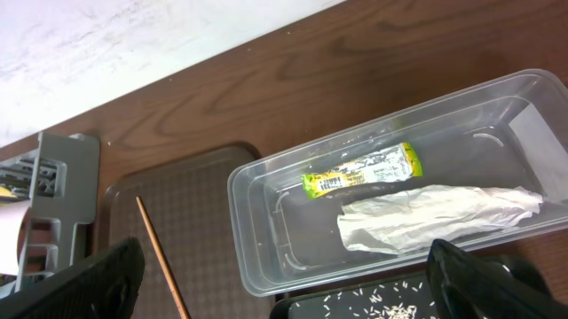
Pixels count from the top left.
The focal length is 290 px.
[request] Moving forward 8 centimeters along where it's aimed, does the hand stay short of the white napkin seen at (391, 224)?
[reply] yes
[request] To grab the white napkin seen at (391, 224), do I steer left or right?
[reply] right
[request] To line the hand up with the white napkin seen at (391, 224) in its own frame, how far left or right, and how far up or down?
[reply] 12.1 centimeters to the right and 12.9 centimeters down
